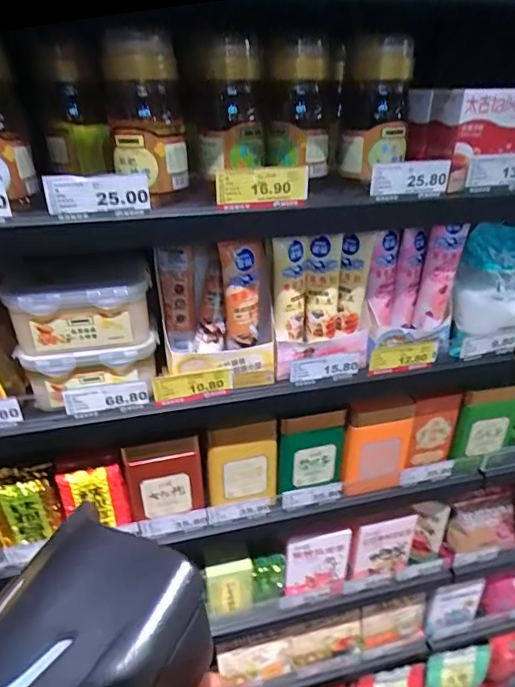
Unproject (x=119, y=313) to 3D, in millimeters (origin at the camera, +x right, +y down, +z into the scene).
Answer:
(-147, -33, 499)

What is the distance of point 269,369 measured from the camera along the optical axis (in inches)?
22.56

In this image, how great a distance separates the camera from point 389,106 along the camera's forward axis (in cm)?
49.3

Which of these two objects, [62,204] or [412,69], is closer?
[62,204]

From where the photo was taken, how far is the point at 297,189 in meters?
0.466

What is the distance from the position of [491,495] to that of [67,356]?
78.5cm

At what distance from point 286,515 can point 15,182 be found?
54.4cm

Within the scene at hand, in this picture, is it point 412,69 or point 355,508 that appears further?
point 355,508

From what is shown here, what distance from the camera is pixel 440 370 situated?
0.629m

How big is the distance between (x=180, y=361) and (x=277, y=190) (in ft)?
0.729

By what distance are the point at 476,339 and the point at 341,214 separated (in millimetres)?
281

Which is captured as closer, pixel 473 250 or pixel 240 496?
pixel 473 250

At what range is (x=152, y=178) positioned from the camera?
446mm

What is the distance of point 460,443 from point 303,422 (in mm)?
270

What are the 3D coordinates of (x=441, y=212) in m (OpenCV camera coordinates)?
(0.208, -0.147, 0.526)

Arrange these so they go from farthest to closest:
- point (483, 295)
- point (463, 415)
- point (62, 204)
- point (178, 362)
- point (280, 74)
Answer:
point (463, 415), point (483, 295), point (178, 362), point (280, 74), point (62, 204)

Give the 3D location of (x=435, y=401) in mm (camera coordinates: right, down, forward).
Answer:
(259, 84, 679)

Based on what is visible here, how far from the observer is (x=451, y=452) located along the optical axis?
73.8cm

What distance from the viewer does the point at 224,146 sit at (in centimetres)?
47.4

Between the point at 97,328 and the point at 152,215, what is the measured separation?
0.144 metres

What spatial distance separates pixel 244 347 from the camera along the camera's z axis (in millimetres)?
556

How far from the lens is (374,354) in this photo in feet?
1.963

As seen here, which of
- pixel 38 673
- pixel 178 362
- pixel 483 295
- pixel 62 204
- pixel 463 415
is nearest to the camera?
pixel 38 673
